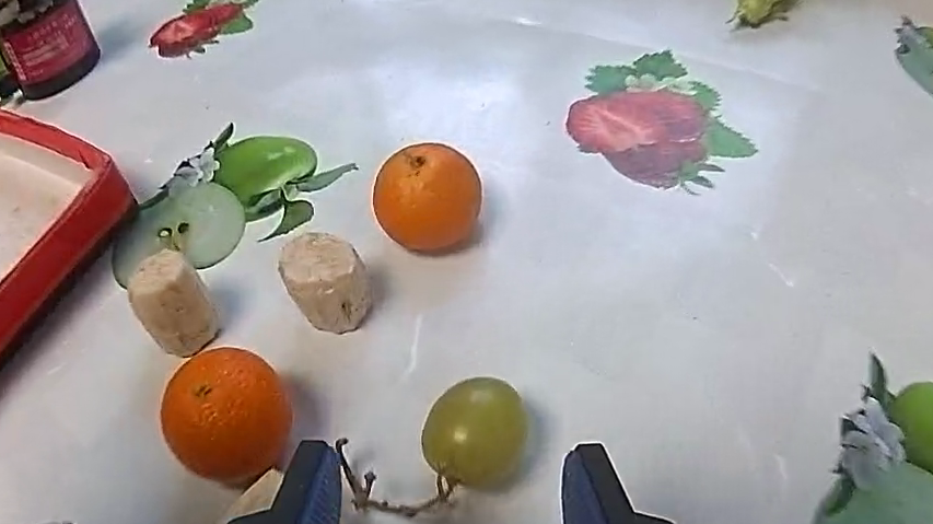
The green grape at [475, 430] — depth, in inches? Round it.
6 inches.
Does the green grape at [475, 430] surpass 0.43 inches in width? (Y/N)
Y.
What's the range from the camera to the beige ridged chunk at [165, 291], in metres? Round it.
0.19 metres.
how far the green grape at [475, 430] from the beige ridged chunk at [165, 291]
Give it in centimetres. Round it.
10 centimetres.
